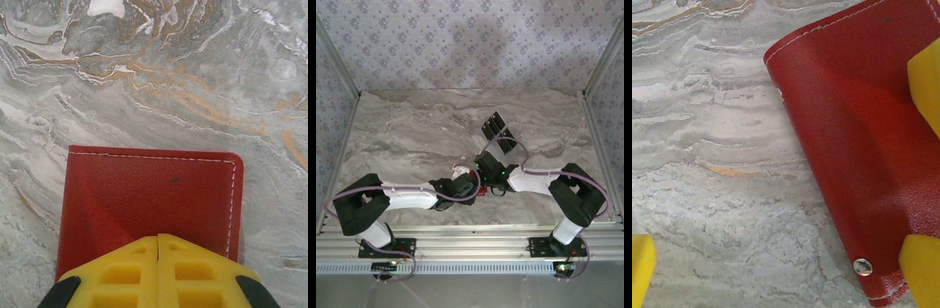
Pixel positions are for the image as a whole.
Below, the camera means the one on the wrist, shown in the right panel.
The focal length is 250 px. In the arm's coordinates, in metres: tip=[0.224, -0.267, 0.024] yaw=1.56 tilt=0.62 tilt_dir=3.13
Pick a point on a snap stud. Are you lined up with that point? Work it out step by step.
Snap stud: at (862, 266)
Going straight down, the gripper lands at: (778, 244)
Error right in the image ~ 0.031 m
Error up in the image ~ -0.007 m
Image right, in the arm's axes = (cos(yaw), sin(yaw)) = (cos(1.56), sin(1.56)) = (0.011, 1.000)
Image up, in the arm's axes = (-sin(yaw), cos(yaw)) = (-1.000, 0.011)
Move = error right * image right + error up * image up = 0.031 * (0.011, 1.000) + (-0.007) * (-1.000, 0.011) = (0.007, 0.031) m
Goal = tip + move = (0.224, -0.267) + (0.007, 0.031) = (0.231, -0.236) m
Distance to move = sqrt(0.007**2 + 0.031**2) = 0.032 m
Lined up (within 0.02 m)? 0.032 >= 0.02, so no
